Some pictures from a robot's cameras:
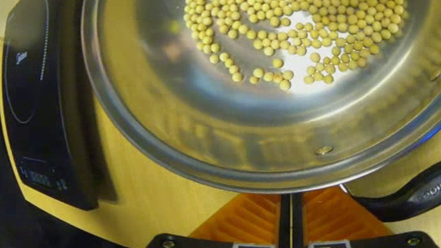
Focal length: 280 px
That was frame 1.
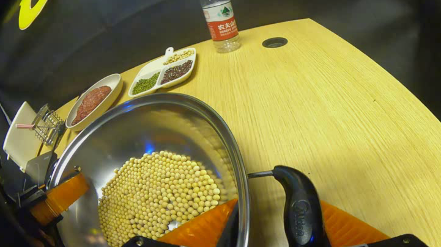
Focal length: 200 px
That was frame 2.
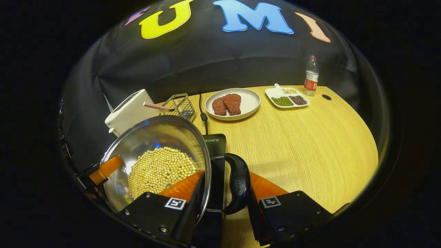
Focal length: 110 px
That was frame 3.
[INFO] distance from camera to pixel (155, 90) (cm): 52
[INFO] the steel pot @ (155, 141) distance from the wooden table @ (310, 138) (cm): 40
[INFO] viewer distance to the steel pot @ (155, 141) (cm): 22
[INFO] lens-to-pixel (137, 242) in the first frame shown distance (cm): 30
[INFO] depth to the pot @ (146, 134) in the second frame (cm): 24
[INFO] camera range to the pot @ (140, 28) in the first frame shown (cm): 19
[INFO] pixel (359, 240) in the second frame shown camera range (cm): 6
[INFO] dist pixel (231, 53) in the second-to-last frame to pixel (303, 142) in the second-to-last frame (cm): 30
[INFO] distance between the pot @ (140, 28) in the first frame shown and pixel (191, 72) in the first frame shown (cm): 6
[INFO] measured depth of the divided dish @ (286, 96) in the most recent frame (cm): 38
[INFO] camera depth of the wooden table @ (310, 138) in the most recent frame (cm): 23
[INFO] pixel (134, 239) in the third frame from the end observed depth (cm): 30
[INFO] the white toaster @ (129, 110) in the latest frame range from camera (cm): 29
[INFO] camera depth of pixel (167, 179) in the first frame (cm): 25
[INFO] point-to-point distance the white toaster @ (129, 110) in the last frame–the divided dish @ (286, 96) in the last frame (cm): 60
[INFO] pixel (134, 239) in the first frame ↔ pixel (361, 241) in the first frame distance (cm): 30
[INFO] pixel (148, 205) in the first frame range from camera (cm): 27
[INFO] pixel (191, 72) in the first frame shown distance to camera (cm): 19
